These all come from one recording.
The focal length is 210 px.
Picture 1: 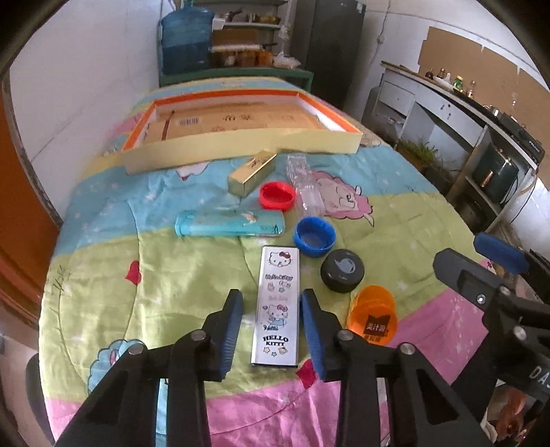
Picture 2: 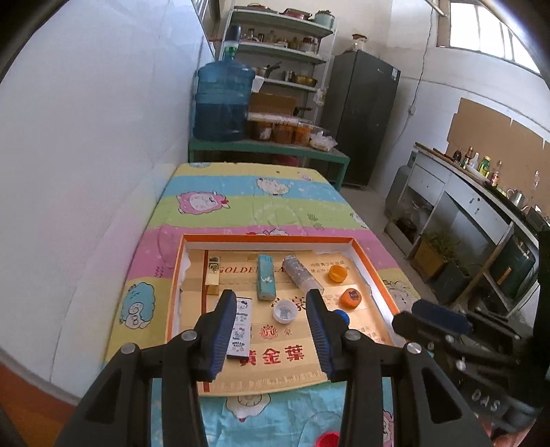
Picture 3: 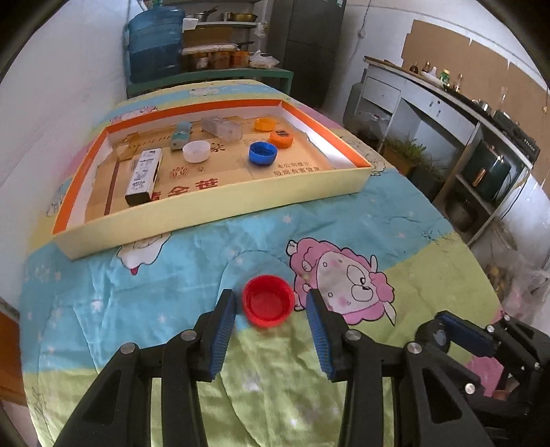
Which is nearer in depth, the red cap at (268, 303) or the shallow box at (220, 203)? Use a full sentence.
Looking at the red cap at (268, 303) and the shallow box at (220, 203), what sits nearer the lens is the red cap.
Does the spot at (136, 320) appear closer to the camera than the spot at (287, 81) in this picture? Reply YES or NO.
YES.
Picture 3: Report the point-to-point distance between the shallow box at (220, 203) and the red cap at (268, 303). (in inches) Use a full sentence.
The red cap at (268, 303) lies at a distance from the shallow box at (220, 203) of about 3.1 inches.
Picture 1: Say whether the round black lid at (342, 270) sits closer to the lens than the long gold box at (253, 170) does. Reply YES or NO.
YES.
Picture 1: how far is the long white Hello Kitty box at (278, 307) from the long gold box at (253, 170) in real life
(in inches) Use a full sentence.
A string stretched from the long gold box at (253, 170) to the long white Hello Kitty box at (278, 307) would measure 4.8 inches.
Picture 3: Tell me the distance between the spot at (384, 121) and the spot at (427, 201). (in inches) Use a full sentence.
The segment joining the spot at (384, 121) and the spot at (427, 201) has a length of 53.2 inches.
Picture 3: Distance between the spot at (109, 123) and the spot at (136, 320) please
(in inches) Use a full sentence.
A string stretched from the spot at (109, 123) to the spot at (136, 320) would measure 17.9 inches.
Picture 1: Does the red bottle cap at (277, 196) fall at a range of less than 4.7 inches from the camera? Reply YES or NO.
NO.
